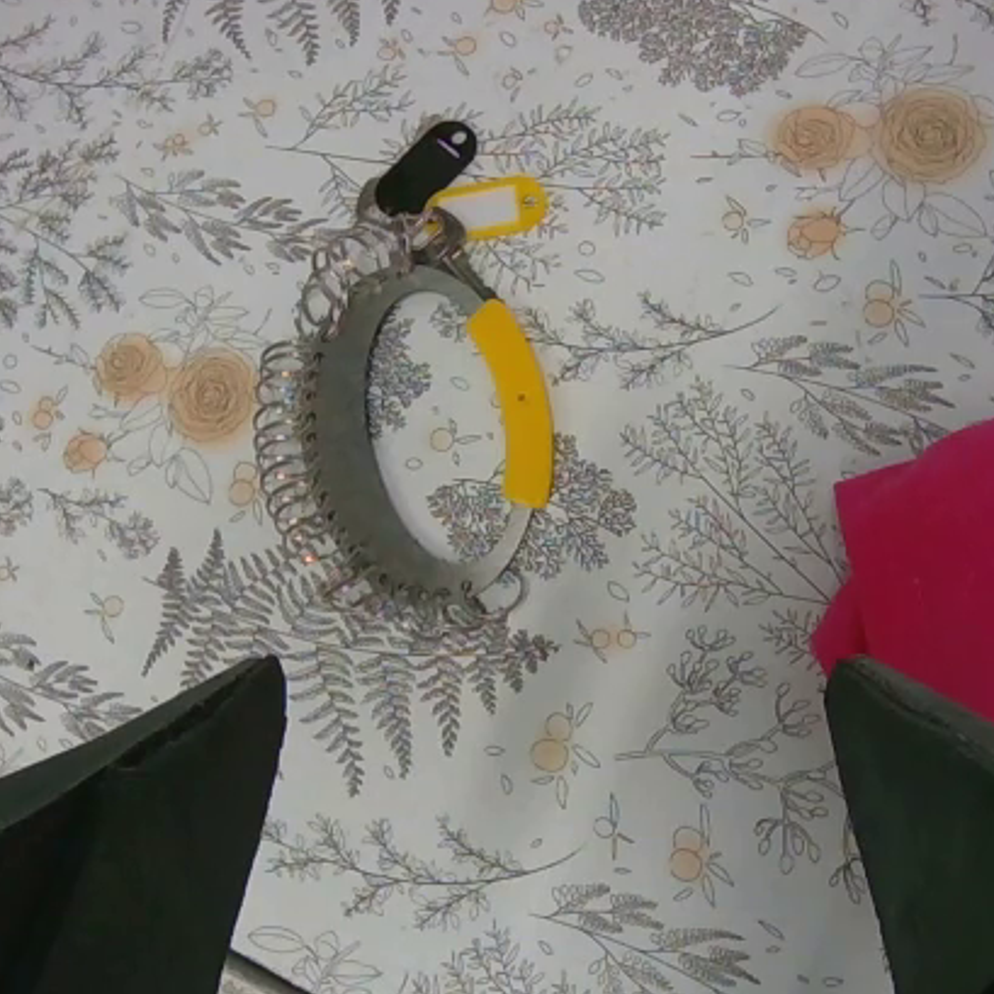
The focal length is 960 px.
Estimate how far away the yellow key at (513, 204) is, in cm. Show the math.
True size ≈ 3.8 cm
Edges: (453, 215), (549, 199)
Apparent size = sqrt((549 - 453)^2 + (215 - 199)^2) = 97 px
Depth = focal length * true size / apparent size = 960 * 3.8 / 97 = 37.6 cm
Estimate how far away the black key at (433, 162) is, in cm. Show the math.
True size ≈ 4.8 cm
Edges: (386, 212), (468, 126)
Apparent size = sqrt((468 - 386)^2 + (212 - 126)^2) = 119 px
Depth = focal length * true size / apparent size = 960 * 4.8 / 119 = 38.7 cm
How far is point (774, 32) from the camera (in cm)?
36.5
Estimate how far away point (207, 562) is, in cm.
36.3
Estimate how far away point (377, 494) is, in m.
0.352
